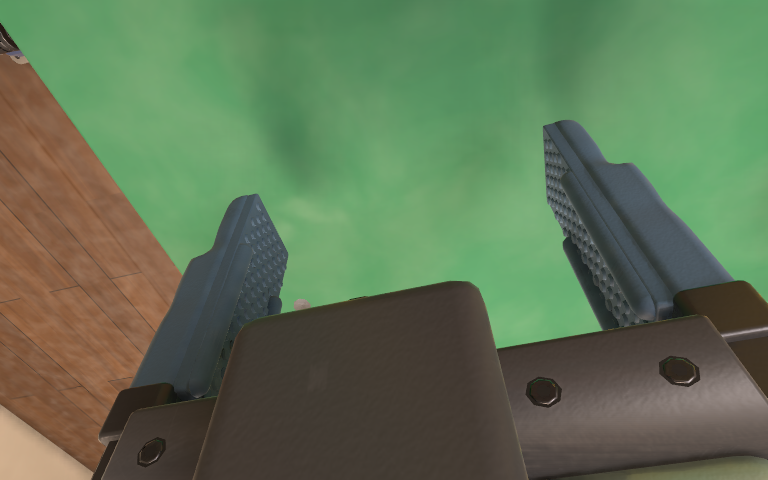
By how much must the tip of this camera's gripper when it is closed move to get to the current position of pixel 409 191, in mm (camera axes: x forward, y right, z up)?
(34, 4, 5)

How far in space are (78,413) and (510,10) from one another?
1899 millimetres

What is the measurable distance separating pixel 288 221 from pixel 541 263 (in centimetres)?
11.5

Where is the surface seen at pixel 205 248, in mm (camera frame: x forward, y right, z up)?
(209, -79, -4)

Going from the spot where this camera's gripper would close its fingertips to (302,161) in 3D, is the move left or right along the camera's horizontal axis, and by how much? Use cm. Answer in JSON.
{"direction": "left", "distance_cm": 3.8}

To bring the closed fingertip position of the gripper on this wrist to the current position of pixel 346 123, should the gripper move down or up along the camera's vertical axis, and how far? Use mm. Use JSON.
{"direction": "up", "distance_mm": 28}

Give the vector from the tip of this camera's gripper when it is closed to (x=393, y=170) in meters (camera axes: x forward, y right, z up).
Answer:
(0.028, -0.003, 0.013)

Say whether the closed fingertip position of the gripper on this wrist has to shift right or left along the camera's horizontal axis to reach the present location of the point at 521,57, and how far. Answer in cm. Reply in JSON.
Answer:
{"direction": "right", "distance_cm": 4.0}

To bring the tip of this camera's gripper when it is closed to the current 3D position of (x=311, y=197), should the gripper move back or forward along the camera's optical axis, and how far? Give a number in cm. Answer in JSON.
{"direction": "forward", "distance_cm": 3.5}

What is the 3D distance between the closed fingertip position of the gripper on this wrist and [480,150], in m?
0.043

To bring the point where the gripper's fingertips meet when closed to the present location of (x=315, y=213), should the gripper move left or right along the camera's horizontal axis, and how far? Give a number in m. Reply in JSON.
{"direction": "left", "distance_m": 0.035}

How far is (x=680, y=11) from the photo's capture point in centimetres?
15.0

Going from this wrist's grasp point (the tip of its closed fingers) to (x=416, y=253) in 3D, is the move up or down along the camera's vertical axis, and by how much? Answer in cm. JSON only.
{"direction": "down", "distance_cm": 2.1}

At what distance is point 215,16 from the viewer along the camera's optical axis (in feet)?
0.492

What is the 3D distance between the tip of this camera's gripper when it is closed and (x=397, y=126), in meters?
0.032

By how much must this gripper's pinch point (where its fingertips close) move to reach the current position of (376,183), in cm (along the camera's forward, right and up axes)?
(3.2, -0.9, 0.8)

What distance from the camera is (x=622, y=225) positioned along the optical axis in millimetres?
101

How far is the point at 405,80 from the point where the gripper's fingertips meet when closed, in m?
0.041

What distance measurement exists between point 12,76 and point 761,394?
115.1cm

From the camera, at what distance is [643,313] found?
0.086 m
